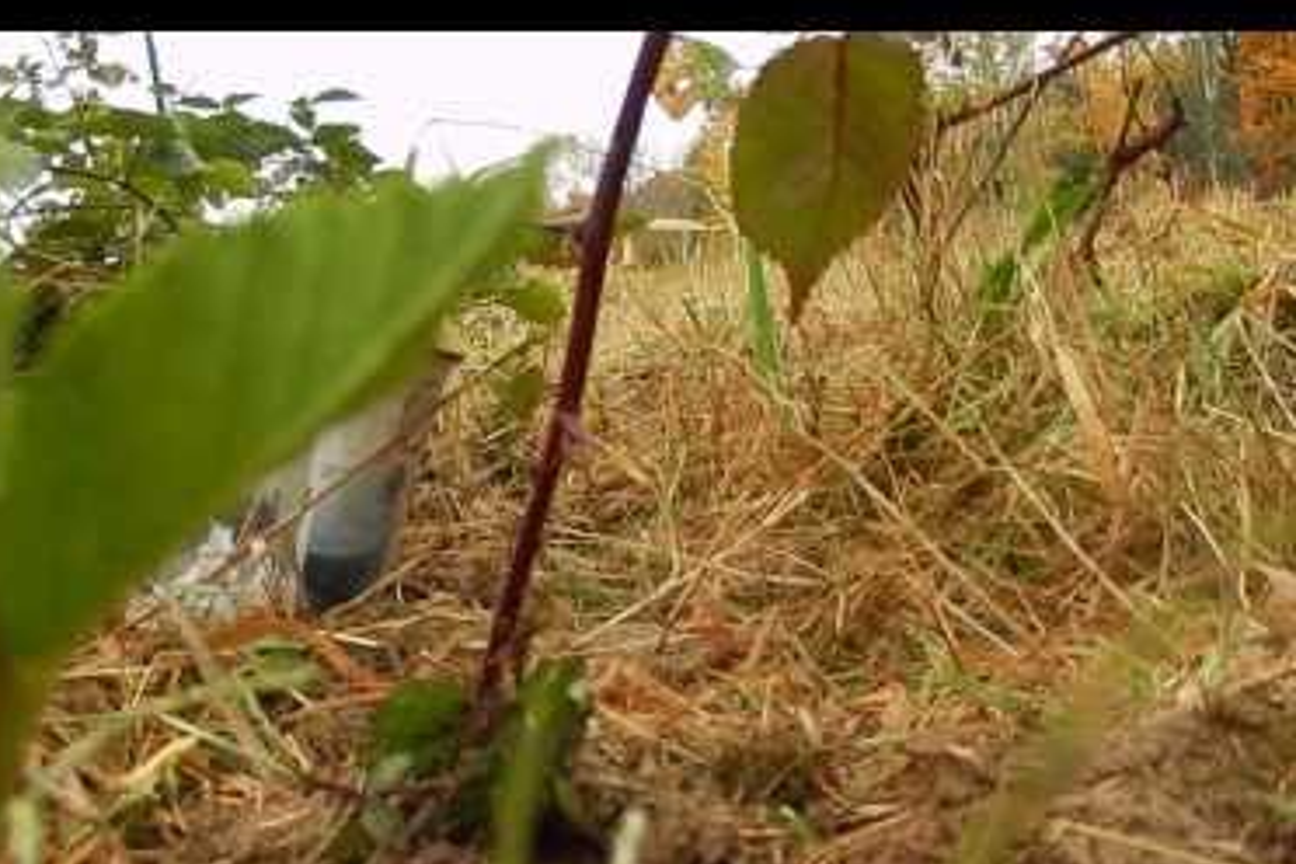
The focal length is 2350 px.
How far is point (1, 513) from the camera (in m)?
0.291
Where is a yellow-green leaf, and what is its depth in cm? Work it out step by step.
Location: (823, 148)
Edges: (792, 315), (876, 36)
Apparent size = sqrt((876 - 792)^2 + (315 - 36)^2) = 291 px
Actual size: about 6.0 cm
Distance = focal length * actual size / apparent size = 2350 * 6.0 / 291 = 48.5 cm
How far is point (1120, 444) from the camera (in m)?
0.714
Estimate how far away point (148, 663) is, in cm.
62.7
